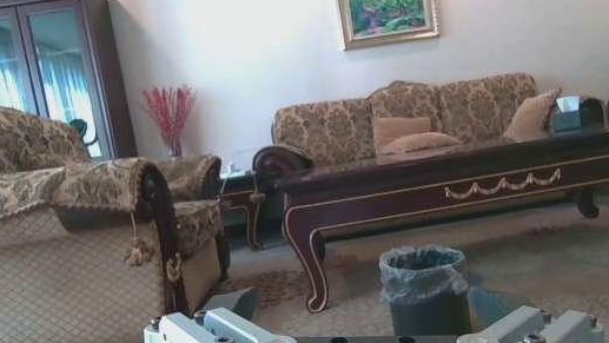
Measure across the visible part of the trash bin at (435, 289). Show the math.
Real size ≈ 22.7 cm
Opposite edges: (382, 293), (468, 288)
Size in the image = √((468 - 382)² + (293 - 288)²) = 86 px
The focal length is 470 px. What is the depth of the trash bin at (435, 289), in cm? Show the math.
Depth = focal length × real size / size in the image = 470 × 22.7 / 86 = 124.1 cm
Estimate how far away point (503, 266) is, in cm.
195.9
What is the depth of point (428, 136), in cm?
307.4
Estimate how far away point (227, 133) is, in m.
3.83
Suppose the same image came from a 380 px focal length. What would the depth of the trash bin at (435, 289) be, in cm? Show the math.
Depth = focal length × real size / size in the image = 380 × 22.7 / 86 = 100.3 cm
